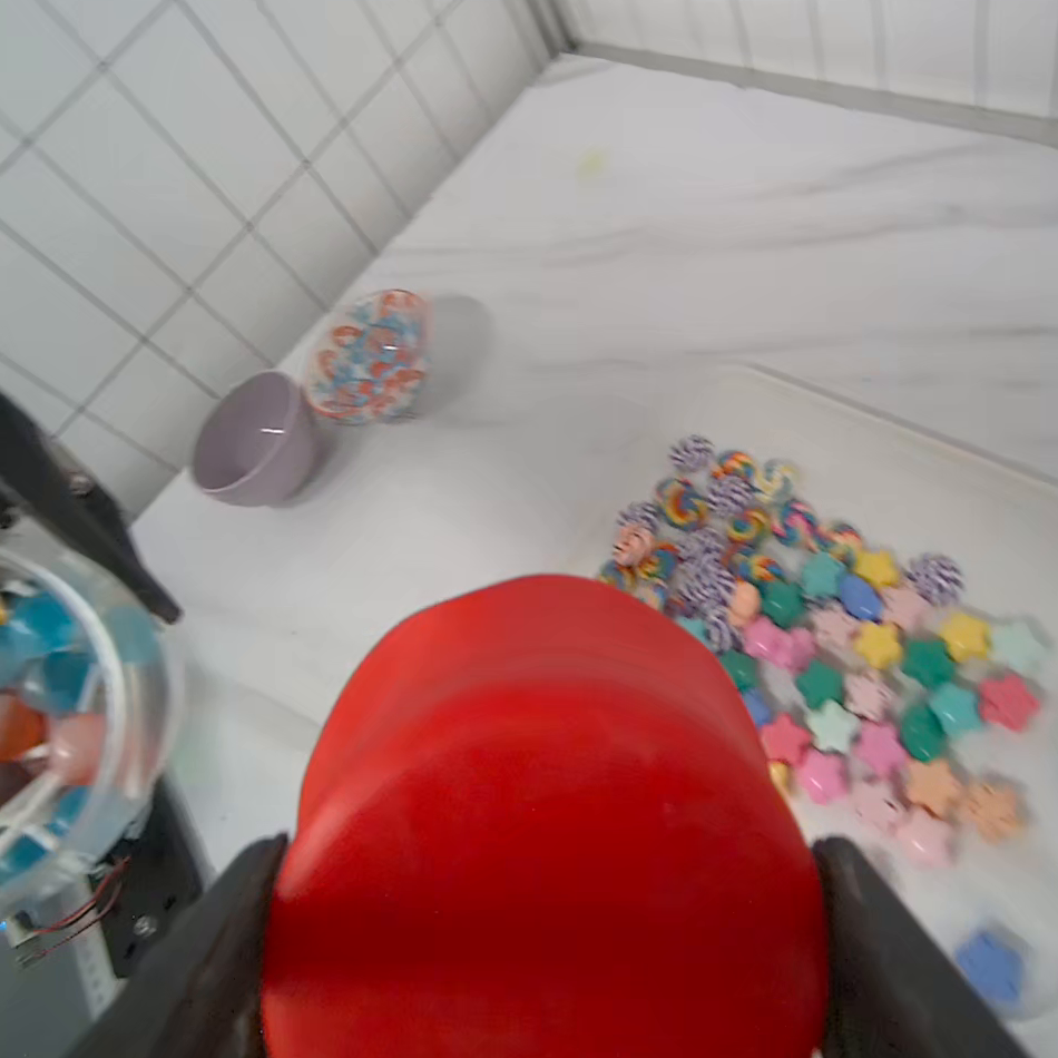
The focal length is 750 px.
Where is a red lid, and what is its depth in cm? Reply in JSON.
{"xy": [544, 936], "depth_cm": 7.3}
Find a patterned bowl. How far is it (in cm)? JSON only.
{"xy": [365, 379], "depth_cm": 66.5}
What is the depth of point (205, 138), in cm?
67.6
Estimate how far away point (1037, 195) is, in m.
0.484
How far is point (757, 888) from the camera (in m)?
0.074
